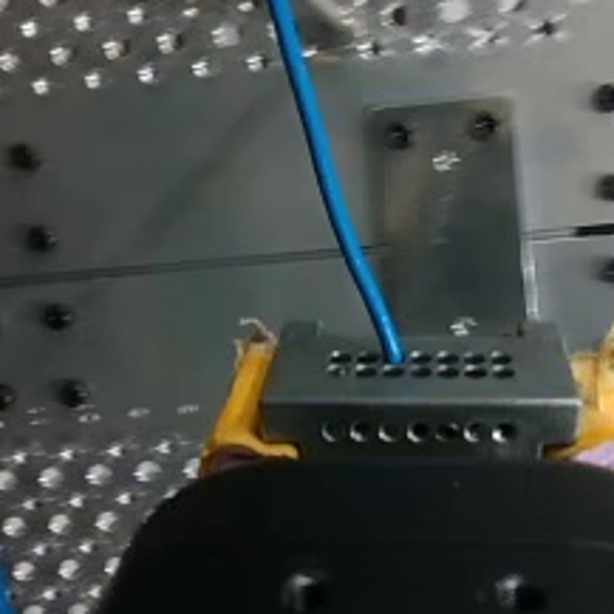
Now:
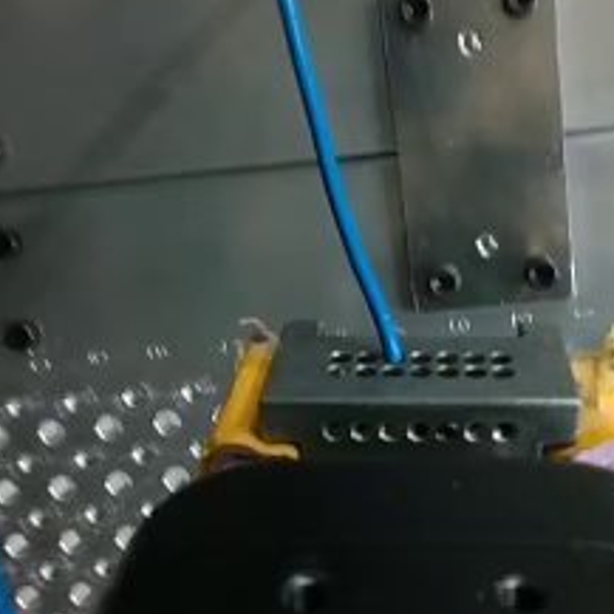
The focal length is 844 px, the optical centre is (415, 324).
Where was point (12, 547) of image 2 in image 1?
[66, 570]
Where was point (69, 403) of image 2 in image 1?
[114, 450]
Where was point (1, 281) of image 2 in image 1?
[55, 348]
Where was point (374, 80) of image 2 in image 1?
[368, 188]
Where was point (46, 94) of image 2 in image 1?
[94, 196]
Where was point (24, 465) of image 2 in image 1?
[76, 502]
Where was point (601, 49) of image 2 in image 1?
[557, 165]
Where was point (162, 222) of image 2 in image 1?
[190, 301]
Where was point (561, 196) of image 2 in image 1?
[524, 287]
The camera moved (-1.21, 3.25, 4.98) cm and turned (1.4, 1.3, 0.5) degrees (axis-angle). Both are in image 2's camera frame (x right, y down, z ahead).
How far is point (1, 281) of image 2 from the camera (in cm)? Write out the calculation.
Same point in image 1: (55, 348)
Lens distortion: small
Corrected for the turn = (55, 348) rotated by (-1.4, -1.3, -0.5) degrees = (32, 372)
Disparity in y = 372 - 281 = 91 px
Pixels from centre = 372 - 324 = 48 px
Depth = (focal length * move down - pixels from centre * move ahead) / disparity = (844 * 3.25 - 48 * 4.98) / 91 = (2743 - 239.04) / 91 = 2503.96 / 91 = 27.5 cm
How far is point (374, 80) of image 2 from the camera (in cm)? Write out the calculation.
Same point in image 1: (368, 188)
Lens distortion: small
Corrected for the turn = (368, 188) rotated by (-1.4, -1.3, -0.5) degrees = (348, 209)
Disparity in y = 209 - 80 = 129 px
Pixels from centre = 209 - 324 = -115 px
Depth = (focal length * move down - pixels from centre * move ahead) / disparity = (844 * 3.25 - (-115) * 4.98) / 129 = (2743 - (-572.7)) / 129 = 3315.7 / 129 = 25.7 cm
